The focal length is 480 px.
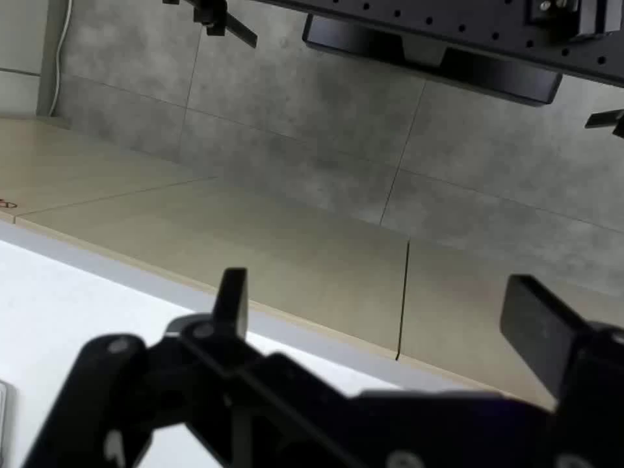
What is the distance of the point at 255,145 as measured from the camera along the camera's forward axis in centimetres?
139.2

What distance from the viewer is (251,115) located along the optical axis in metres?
1.38

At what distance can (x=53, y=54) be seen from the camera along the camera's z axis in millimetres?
1351

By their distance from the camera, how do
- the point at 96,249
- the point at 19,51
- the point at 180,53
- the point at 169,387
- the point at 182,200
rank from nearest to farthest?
the point at 169,387 < the point at 96,249 < the point at 182,200 < the point at 19,51 < the point at 180,53

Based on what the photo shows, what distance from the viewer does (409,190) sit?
1.33 m

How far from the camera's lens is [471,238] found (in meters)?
1.32

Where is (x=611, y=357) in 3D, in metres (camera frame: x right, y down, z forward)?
(0.068, 0.028, 0.112)

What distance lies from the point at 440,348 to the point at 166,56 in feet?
4.03

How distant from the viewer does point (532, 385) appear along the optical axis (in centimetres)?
49.3

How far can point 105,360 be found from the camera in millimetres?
100

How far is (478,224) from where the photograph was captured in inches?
51.79

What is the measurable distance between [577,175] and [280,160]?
0.78 meters

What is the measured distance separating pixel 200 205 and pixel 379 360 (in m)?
0.54

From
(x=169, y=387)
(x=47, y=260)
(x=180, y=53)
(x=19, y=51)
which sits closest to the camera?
(x=169, y=387)

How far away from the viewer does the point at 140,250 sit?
1.850ft

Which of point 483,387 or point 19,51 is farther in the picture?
point 19,51

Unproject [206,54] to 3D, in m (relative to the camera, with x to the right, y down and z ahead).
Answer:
(-0.306, -0.518, 1.370)

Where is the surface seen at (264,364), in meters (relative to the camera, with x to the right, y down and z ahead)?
(-0.009, 0.026, 0.095)

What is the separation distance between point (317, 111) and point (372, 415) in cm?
131.2

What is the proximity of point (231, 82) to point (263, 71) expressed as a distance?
10.0 centimetres

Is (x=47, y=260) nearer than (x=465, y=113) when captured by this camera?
Yes

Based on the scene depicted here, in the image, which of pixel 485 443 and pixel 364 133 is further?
pixel 364 133

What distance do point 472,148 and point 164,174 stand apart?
79.2 centimetres
